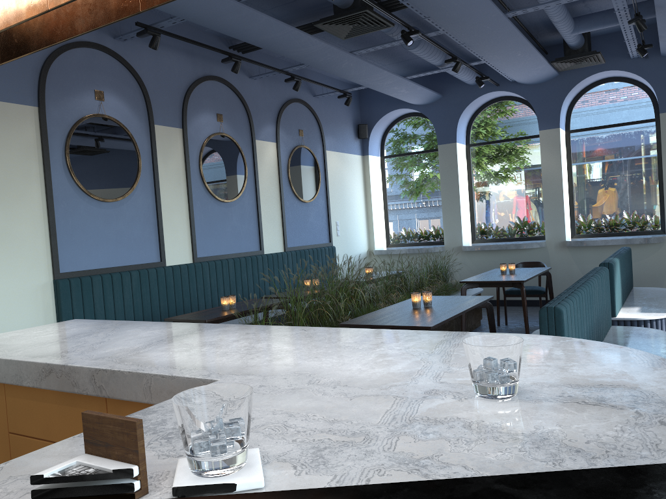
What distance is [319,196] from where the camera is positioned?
8.97 m

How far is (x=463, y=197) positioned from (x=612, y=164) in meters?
2.27

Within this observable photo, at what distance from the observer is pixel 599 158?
346 inches

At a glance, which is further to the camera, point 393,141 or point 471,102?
point 393,141

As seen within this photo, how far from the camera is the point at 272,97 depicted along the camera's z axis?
8033 mm

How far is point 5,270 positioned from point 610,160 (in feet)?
26.5

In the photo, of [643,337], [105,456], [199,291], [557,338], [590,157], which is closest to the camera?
[105,456]

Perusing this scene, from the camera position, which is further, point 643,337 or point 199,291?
point 199,291

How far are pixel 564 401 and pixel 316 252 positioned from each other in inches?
304

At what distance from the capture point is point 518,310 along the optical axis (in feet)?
28.3

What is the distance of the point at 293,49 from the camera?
244 inches

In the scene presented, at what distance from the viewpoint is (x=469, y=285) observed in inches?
248

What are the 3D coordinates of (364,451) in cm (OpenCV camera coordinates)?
(5, 30, 85)

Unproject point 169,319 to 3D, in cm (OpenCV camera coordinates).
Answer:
(-140, 60, 494)

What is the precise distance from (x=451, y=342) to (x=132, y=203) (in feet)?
16.4

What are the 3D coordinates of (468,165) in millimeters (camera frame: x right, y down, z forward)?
(2305, -1432, 9803)

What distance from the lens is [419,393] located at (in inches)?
44.0

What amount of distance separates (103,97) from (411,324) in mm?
3862

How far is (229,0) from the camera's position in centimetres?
498

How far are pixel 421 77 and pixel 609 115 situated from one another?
2974 mm

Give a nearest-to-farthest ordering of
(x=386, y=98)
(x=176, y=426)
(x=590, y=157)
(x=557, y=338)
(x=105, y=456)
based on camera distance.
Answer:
(x=105, y=456), (x=176, y=426), (x=557, y=338), (x=590, y=157), (x=386, y=98)

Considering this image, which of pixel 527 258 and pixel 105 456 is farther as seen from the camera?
pixel 527 258

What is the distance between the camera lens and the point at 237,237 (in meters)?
7.27
